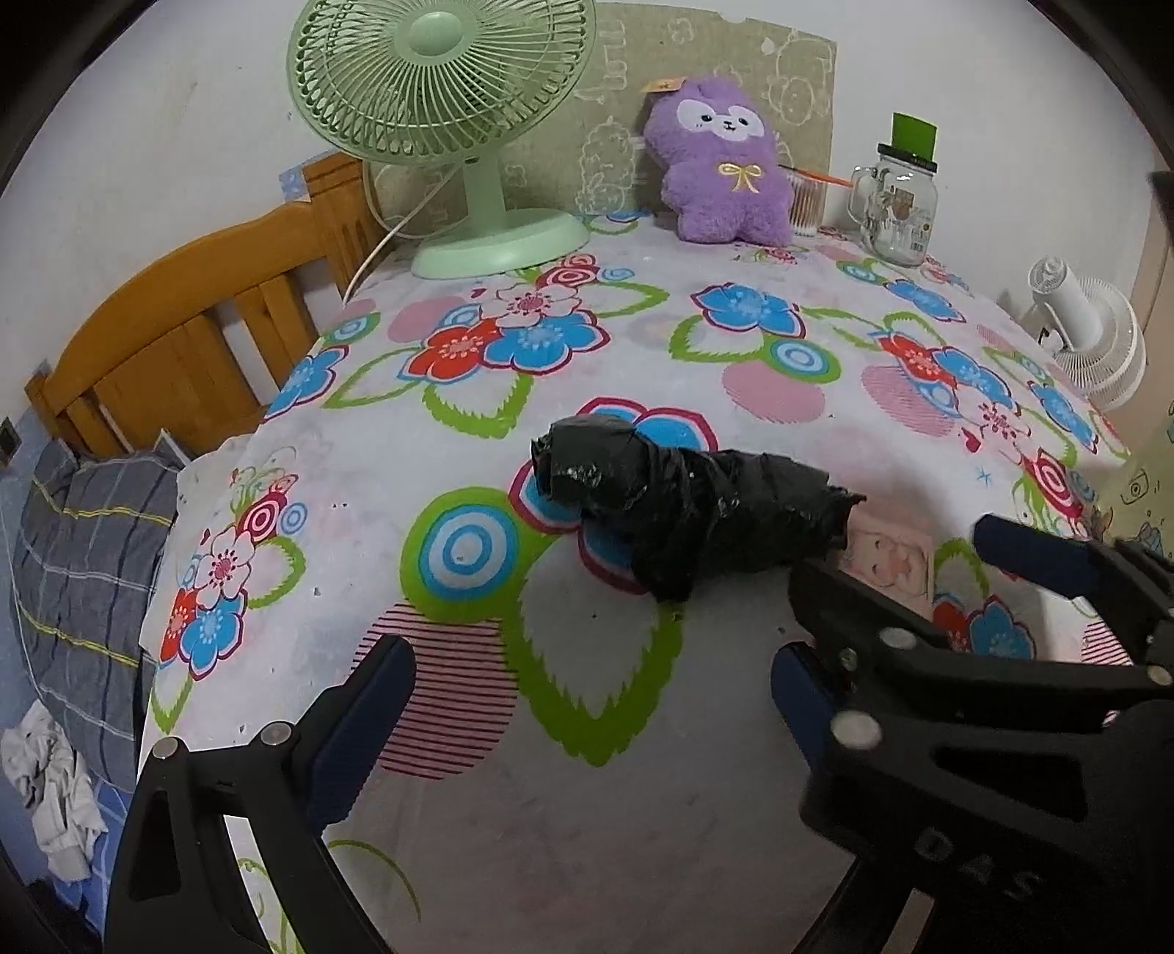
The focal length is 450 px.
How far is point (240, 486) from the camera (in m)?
0.187
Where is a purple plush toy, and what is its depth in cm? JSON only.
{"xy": [727, 187], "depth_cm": 32.1}
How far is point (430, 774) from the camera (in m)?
0.107
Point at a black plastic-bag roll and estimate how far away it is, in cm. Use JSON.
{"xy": [695, 514], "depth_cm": 13.0}
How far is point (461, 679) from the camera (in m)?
0.126
